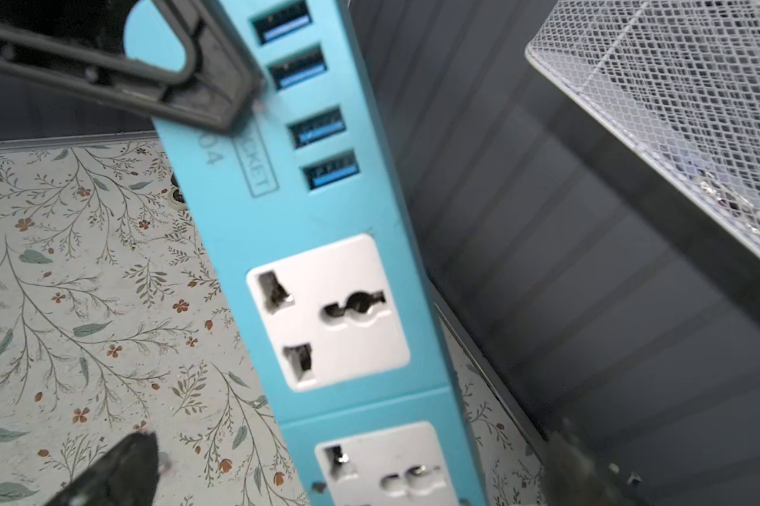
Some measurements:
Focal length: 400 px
How wide does the white plug at pixel column 322, row 292 measure? Round it.
3 centimetres
